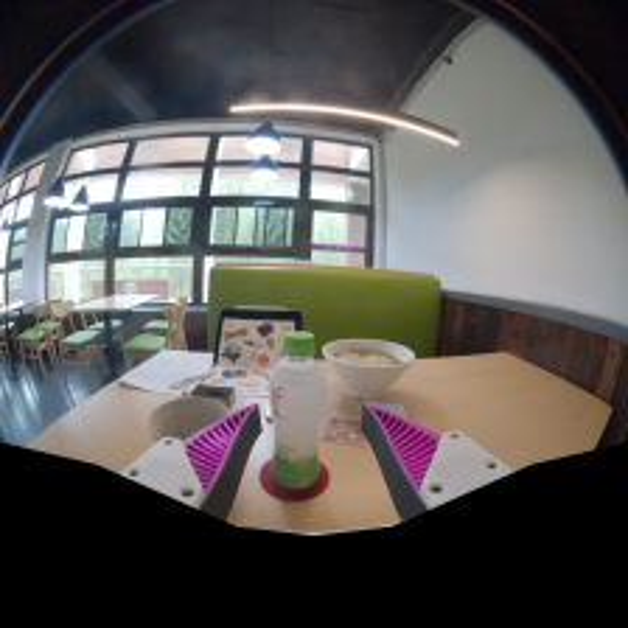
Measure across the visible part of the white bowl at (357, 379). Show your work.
Actual size ≈ 13.5 cm
Edges: (335, 368), (405, 368)
Size in the image = 405 - 335 = 70 px
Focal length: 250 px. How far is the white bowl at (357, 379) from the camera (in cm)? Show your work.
Depth = focal length · actual size / size in the image = 250 · 13.5 / 70 = 48.2 cm
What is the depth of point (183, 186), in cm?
254.5
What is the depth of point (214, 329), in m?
1.240
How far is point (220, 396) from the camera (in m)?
0.432
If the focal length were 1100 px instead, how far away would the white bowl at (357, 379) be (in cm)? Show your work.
Depth = focal length · actual size / size in the image = 1100 · 13.5 / 70 = 212.1 cm
